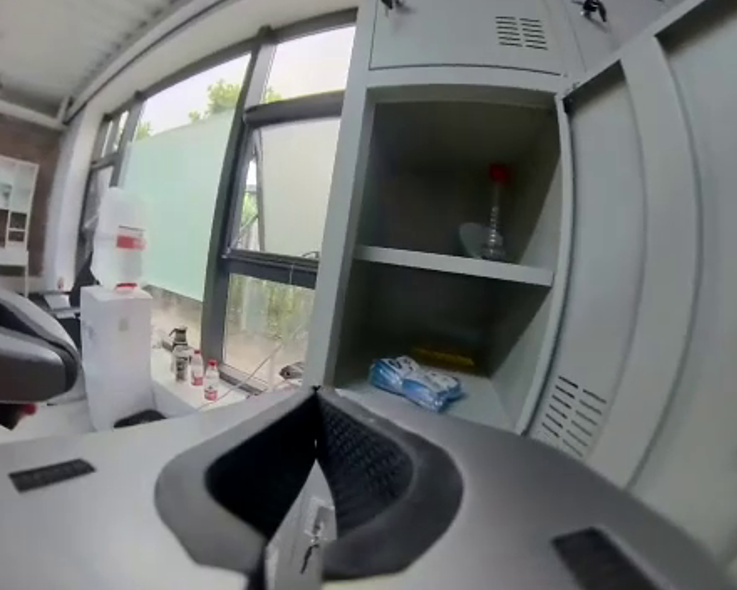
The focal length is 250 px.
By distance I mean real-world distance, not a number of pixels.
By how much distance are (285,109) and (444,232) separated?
107.7 cm

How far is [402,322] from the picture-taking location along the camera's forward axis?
2.291 ft

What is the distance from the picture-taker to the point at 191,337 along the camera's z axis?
54.89 inches

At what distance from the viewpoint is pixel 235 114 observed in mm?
1075

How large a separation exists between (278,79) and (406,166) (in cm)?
125.8

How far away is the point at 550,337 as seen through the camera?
0.252m

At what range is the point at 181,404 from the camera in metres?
0.980

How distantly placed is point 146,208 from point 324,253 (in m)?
1.164

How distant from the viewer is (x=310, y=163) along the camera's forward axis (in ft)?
3.720

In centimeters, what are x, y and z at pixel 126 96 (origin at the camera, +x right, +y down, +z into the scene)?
(-242.1, -201.3, 135.9)

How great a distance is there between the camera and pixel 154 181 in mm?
1367

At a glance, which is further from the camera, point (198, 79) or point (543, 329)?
point (198, 79)

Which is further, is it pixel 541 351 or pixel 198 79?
pixel 198 79

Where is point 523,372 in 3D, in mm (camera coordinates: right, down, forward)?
(228, 116, 352)

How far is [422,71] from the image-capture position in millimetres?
252

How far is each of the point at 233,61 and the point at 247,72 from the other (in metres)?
0.388

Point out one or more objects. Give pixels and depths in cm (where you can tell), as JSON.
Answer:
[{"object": "water dispenser", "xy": [118, 334]}, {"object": "open locker", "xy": [364, 248], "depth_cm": 34.5}, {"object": "shelf", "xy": [454, 265], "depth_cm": 32.3}, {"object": "blue packet", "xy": [417, 381], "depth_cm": 37.2}, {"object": "window", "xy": [272, 198]}]

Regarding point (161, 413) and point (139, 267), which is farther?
point (161, 413)
